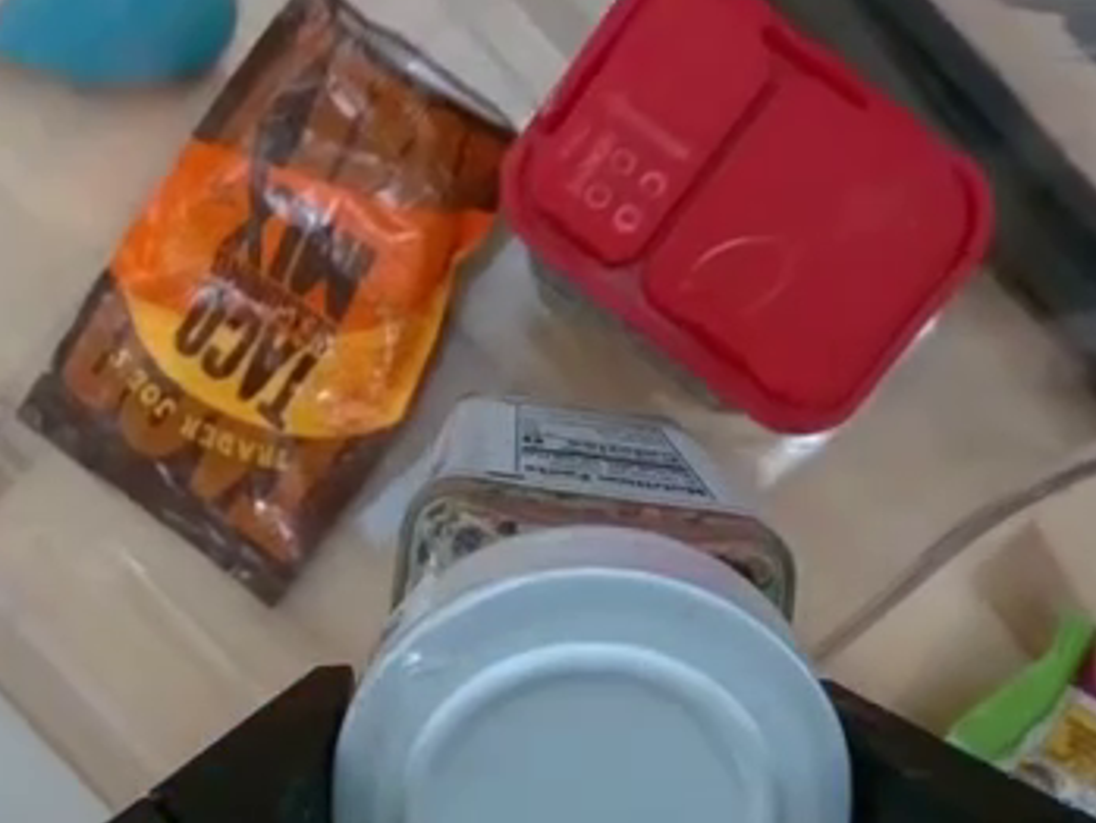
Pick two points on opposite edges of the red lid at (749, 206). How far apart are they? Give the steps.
Physical size ≈ 6.3 cm
Edges: (572, 68), (911, 332)
Size in pixels = √((911 - 572)² + (332 - 68)²) = 430 px
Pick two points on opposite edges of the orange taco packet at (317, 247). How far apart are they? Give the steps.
Physical size ≈ 12.4 cm
Edges: (144, 507), (439, 65)
Size in pixels = √((439 - 144)² + (507 - 65)²) = 531 px
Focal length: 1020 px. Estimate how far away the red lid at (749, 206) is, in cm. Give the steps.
Distance = focal length × physical size / size in pixels = 1020 × 6.3 / 430 = 14.9 cm
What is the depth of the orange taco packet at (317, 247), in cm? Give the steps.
Distance = focal length × physical size / size in pixels = 1020 × 12.4 / 531 = 23.8 cm
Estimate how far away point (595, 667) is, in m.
0.082
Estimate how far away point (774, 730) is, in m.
0.084
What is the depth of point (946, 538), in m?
0.233
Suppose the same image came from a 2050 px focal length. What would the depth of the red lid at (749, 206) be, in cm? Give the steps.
Distance = focal length × physical size / size in pixels = 2050 × 6.3 / 430 = 30.0 cm
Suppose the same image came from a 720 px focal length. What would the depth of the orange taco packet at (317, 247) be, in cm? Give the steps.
Distance = focal length × physical size / size in pixels = 720 × 12.4 / 531 = 16.8 cm
